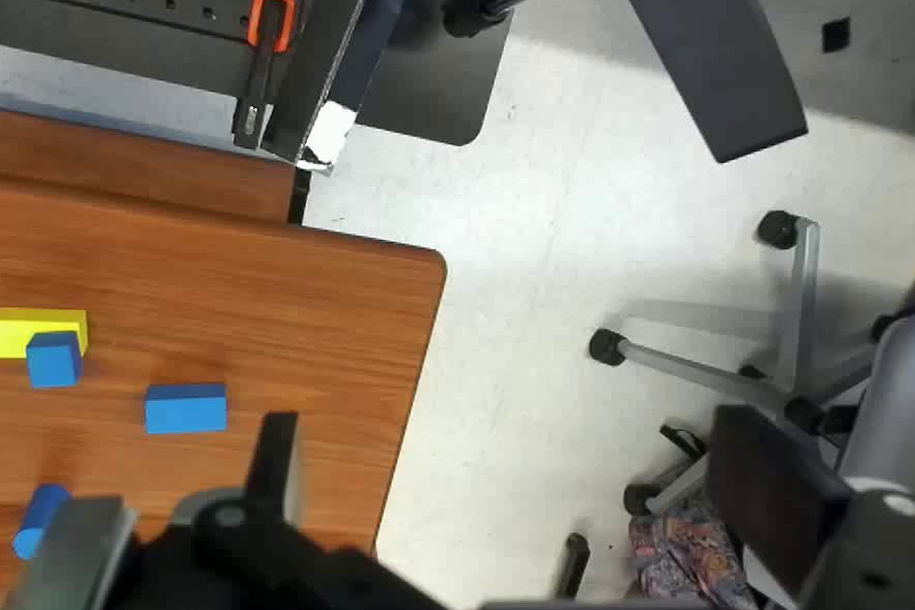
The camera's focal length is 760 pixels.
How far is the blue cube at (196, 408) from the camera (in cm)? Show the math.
Actual span: about 5.8 cm
Edges: (146, 410), (226, 407)
Apparent span = sqrt((226 - 146)^2 + (410 - 407)^2) = 80 px
Distance from the camera = focal length * actual span / apparent span = 760 * 5.8 / 80 = 55.1 cm
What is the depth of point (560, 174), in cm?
133.6
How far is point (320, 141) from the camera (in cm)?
56.0
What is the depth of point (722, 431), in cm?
15.7
